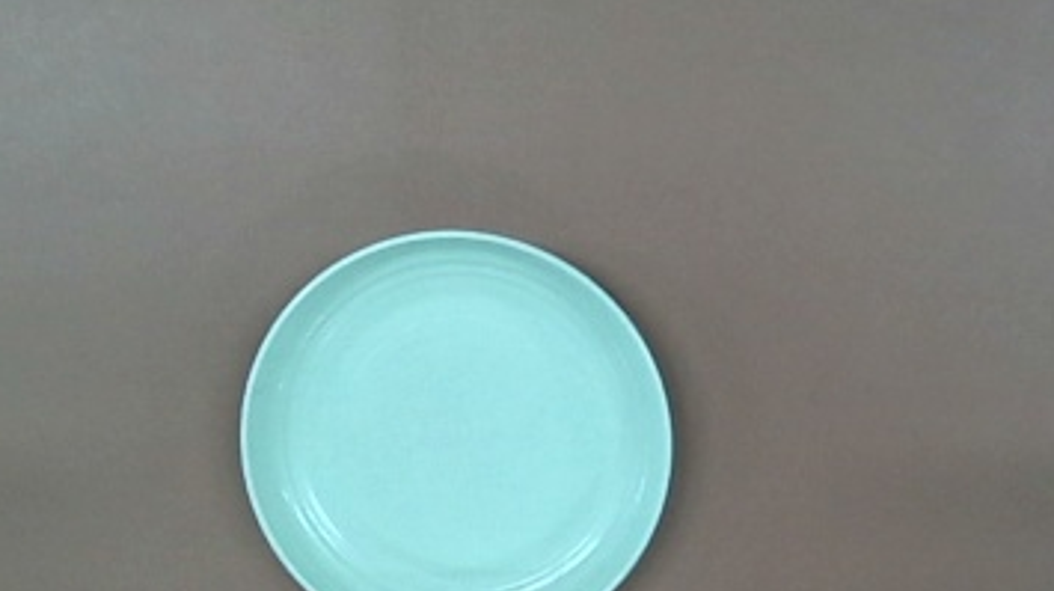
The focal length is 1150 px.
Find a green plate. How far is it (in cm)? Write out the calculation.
Location: (455, 411)
Endpoints: (241, 442), (669, 442)
Apparent span = 669 − 241 = 428 px
Physical span ≈ 19.9 cm
Distance from the camera = focal length × physical span / apparent span = 1150 × 19.9 / 428 = 53.5 cm
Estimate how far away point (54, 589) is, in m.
0.58
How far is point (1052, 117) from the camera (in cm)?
51.8
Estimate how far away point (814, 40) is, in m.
0.52
